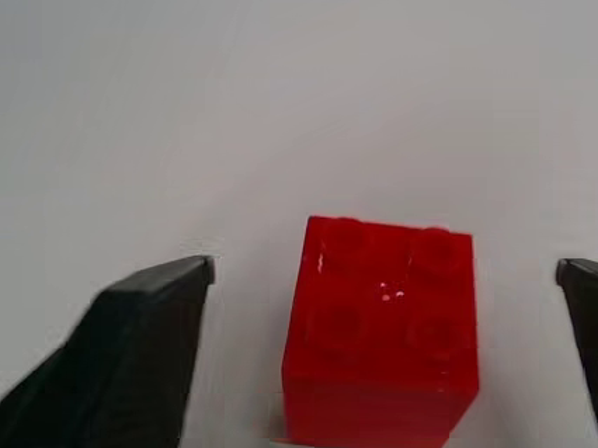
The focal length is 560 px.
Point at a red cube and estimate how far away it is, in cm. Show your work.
Position in the image: (379, 368)
Edge pixels: (289, 327), (476, 349)
Size in pixels = √((476 - 289)² + (349 - 327)²) = 188 px
True size ≈ 3.1 cm
Distance = focal length · true size / size in pixels = 560 · 3.1 / 188 = 9.2 cm
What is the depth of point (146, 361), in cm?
6.9
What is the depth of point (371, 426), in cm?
10.2
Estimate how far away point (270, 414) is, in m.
0.117
